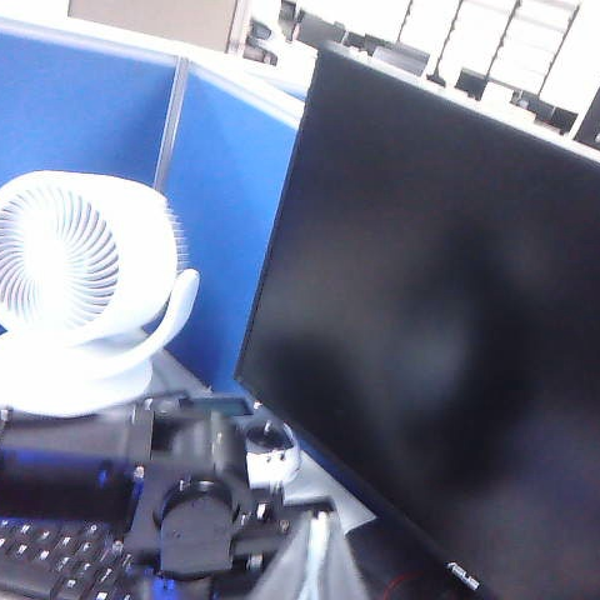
Question: Work out how far left or right the big dark monitor @ x=515, y=330 is from the claw. Don't use digits.
Answer: right by one hundred nine millimetres

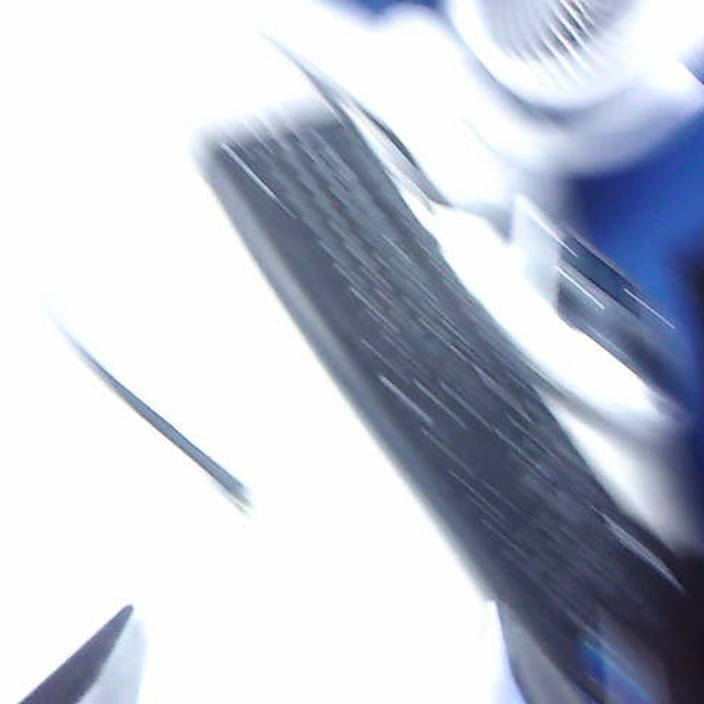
Question: Work out how far left or right the keyboard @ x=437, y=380 is from the claw. Don't use digits.
Answer: right by forty-four millimetres

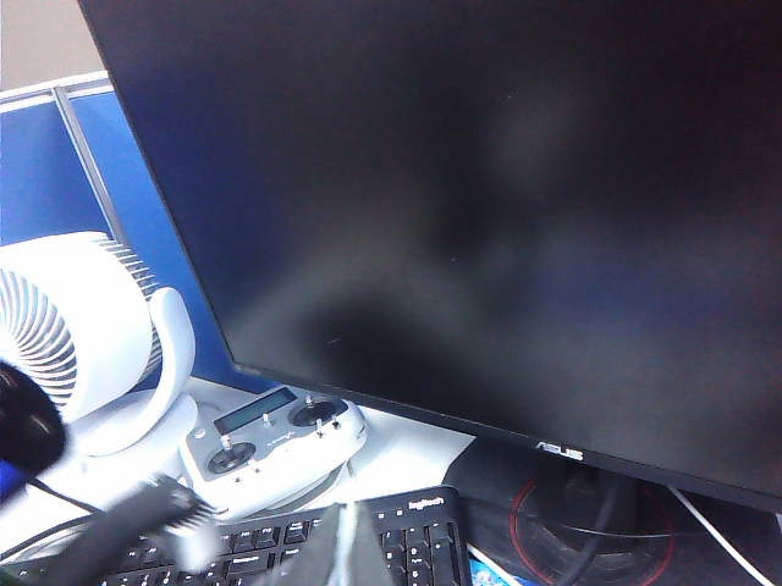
Question: Work out how far left or right the keyboard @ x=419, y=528 is from the claw. Don't use digits.
Answer: right by twenty-two millimetres

